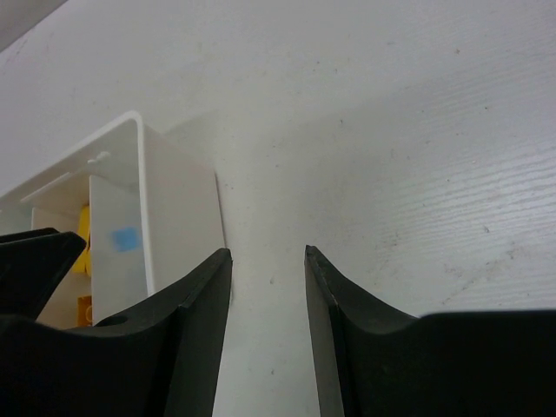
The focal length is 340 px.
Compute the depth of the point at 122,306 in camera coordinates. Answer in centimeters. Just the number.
26.4
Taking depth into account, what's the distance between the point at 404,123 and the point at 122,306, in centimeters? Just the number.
24.8
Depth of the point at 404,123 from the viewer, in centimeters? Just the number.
23.3
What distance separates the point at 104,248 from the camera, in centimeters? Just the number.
26.6
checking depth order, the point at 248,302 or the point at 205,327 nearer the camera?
point at 205,327
